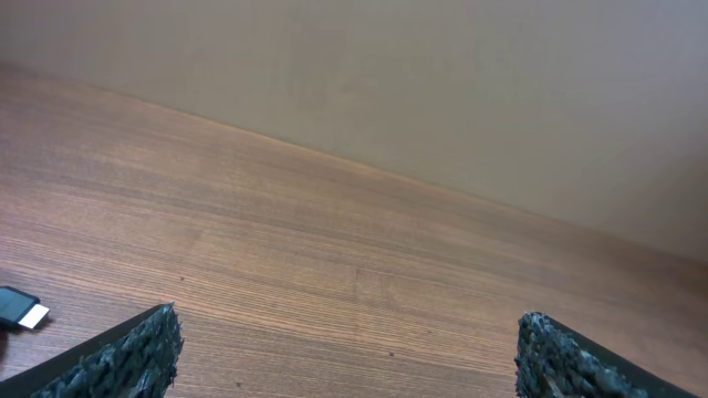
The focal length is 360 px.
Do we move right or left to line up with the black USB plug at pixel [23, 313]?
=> Left.
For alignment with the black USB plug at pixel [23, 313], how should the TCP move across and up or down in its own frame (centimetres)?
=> 21.6 cm to the left, 9.7 cm down.
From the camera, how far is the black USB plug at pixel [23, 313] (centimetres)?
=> About 23.2 cm.
